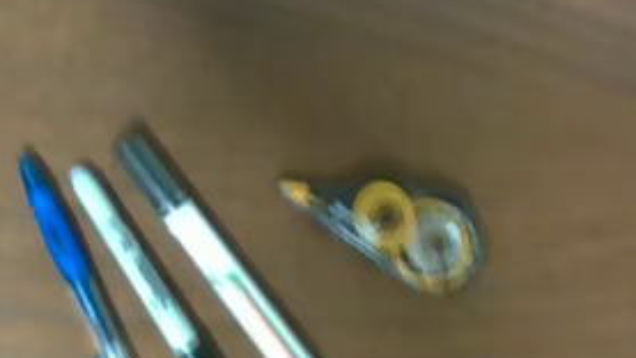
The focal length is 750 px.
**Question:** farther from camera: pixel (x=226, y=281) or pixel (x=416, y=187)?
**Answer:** pixel (x=416, y=187)

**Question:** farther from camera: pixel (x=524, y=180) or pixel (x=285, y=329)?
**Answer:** pixel (x=524, y=180)

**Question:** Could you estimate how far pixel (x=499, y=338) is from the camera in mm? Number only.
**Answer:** 369

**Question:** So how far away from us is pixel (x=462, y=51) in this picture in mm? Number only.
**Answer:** 382

